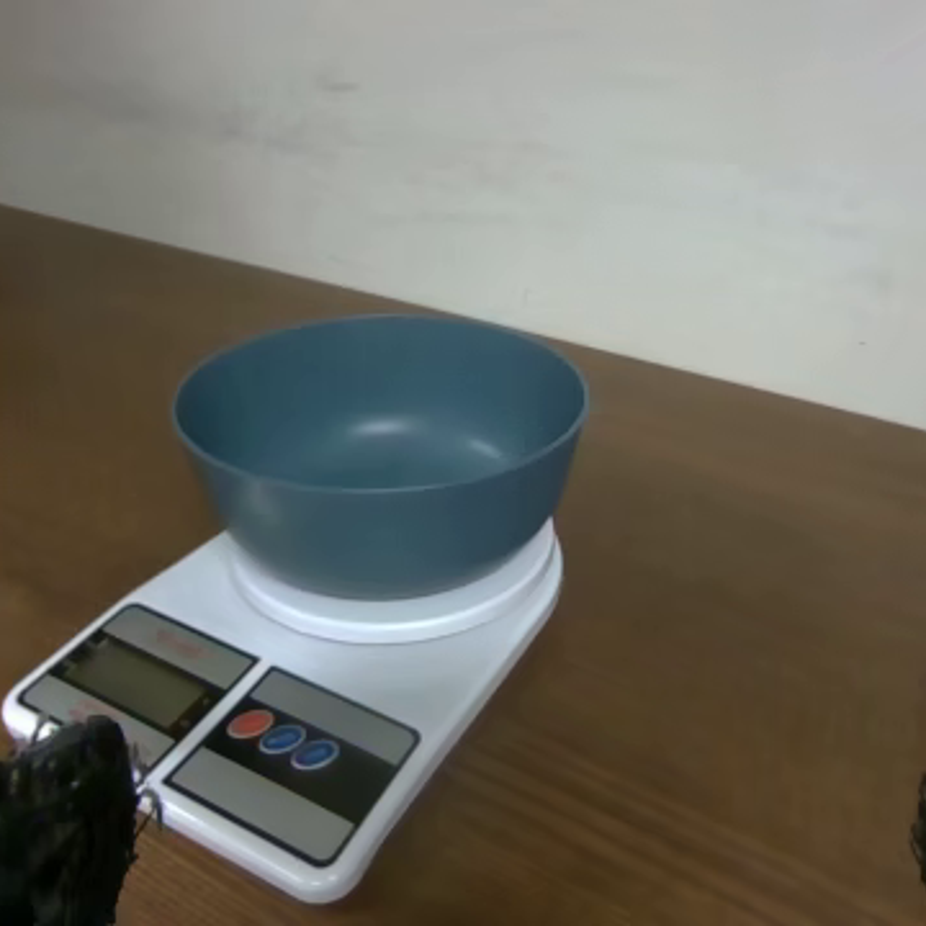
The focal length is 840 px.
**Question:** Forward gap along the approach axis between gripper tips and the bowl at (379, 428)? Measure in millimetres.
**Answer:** 320 millimetres

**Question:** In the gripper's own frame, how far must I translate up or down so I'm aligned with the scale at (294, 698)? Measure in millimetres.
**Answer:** down 134 millimetres

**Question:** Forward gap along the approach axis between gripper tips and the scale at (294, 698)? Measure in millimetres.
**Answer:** 168 millimetres

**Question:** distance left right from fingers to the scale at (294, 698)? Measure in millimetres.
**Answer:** left 91 millimetres

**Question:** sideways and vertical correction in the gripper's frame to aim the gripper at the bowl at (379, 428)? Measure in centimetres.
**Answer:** left 8.4 centimetres; down 8.9 centimetres

